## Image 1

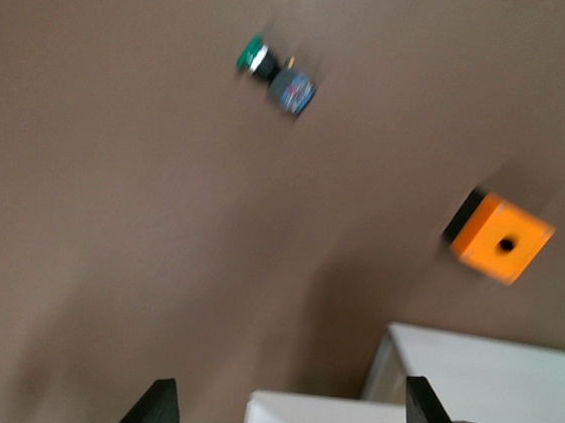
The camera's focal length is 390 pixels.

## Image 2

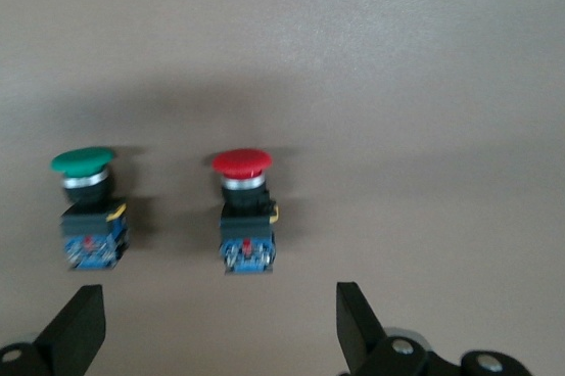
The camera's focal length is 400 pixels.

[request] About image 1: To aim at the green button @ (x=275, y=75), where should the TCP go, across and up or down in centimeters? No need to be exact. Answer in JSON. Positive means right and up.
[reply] {"right_cm": -3, "up_cm": 20}
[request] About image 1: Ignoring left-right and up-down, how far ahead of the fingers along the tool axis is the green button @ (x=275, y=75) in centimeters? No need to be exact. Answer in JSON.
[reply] {"result_cm": 24}
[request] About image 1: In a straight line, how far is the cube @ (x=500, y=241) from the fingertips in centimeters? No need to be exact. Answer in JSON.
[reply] {"result_cm": 36}
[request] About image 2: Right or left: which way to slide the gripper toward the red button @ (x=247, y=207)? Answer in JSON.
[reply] {"result": "right"}
